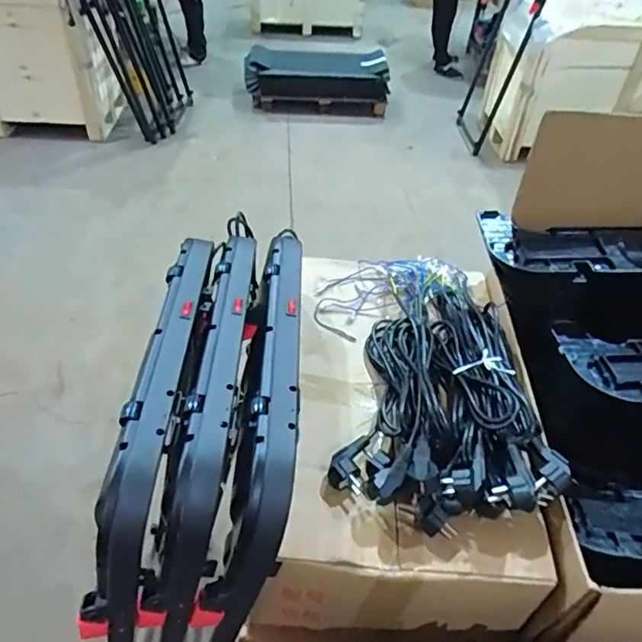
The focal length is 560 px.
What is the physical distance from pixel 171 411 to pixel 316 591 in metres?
0.271

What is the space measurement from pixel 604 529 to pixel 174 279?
2.046 feet

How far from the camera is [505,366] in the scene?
72.0 cm

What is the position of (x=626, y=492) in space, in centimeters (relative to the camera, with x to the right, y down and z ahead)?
(40.9, 22.9, 74.4)

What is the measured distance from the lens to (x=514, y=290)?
856mm

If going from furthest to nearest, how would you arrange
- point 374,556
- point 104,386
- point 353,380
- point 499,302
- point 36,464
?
point 104,386 → point 36,464 → point 499,302 → point 353,380 → point 374,556

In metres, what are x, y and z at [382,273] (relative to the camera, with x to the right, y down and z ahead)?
(0.105, -0.081, 0.950)

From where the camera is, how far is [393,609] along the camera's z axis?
2.125 feet

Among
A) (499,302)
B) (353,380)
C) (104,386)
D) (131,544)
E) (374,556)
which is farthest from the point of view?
(104,386)

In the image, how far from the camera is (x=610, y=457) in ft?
2.483

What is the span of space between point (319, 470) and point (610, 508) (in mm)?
378

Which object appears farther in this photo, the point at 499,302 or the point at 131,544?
the point at 499,302

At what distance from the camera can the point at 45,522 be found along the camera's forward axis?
61.15 inches

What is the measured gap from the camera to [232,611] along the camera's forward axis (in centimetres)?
63.5

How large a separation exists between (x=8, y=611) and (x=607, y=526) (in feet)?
4.640

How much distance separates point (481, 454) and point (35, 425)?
1.558m

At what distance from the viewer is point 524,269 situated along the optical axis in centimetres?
82.1

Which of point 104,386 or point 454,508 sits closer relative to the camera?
point 454,508

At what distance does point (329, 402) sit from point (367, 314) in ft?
0.662

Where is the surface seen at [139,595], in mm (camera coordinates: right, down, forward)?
(-197, 299, 606)

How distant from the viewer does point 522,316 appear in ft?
2.754

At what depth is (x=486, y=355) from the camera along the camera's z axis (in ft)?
2.380

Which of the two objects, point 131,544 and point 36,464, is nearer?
point 131,544
